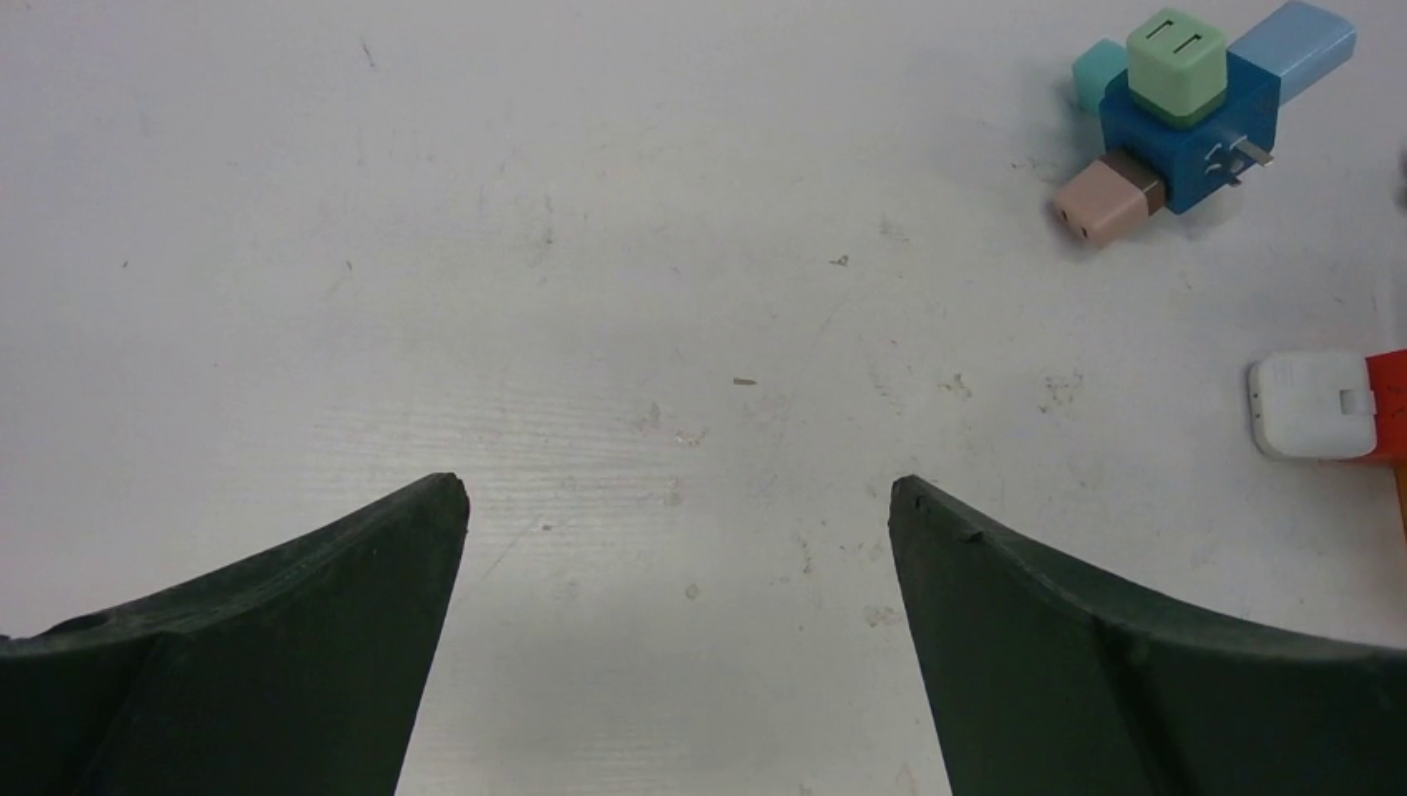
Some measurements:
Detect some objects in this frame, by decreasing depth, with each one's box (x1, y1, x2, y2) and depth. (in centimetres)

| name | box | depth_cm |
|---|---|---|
| white charger | [1248, 352, 1377, 459] | 42.4 |
| light blue charger | [1228, 0, 1356, 106] | 36.5 |
| green USB charger | [1127, 8, 1228, 129] | 34.2 |

